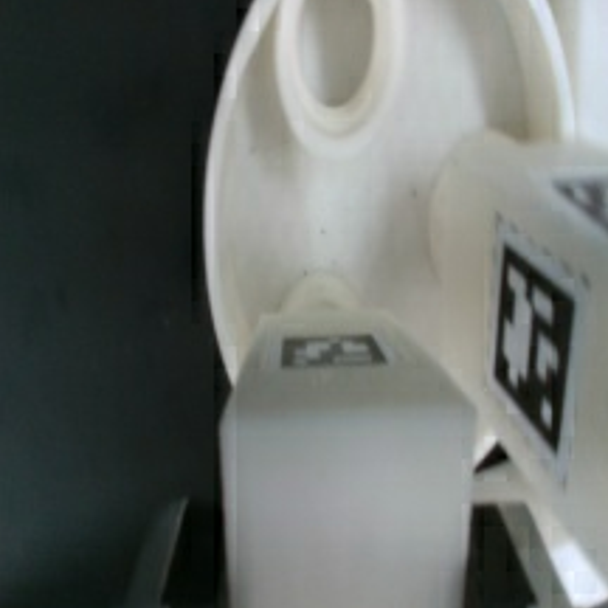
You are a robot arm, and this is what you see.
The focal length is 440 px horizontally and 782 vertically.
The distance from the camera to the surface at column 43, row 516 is 176 mm.
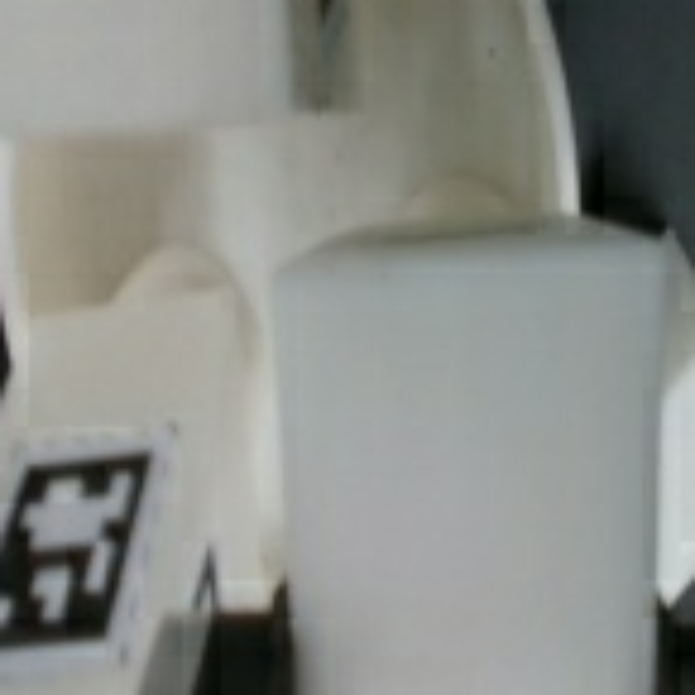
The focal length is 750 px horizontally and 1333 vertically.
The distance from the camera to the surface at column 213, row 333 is 142 mm.
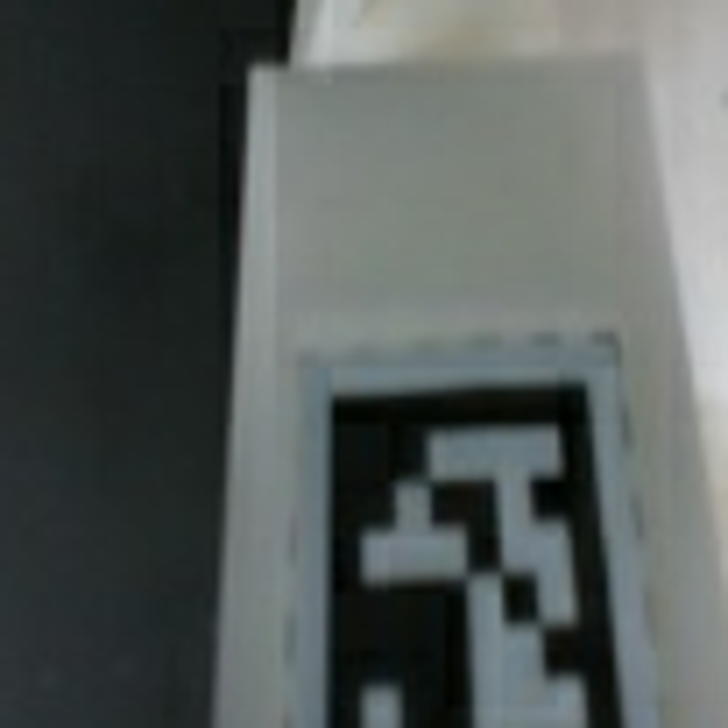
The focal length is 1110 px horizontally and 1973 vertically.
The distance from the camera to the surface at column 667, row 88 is 138 mm.
